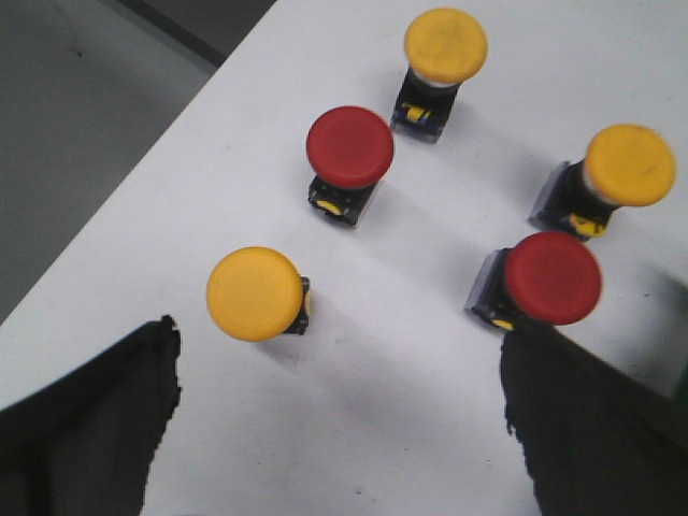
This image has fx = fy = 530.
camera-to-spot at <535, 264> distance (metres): 0.215
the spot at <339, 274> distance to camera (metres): 0.287
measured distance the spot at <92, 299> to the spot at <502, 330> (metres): 0.217
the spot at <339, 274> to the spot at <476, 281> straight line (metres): 0.075
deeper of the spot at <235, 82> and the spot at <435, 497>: spot at <235, 82>
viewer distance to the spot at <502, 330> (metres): 0.281
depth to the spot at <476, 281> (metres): 0.286
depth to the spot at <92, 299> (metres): 0.280
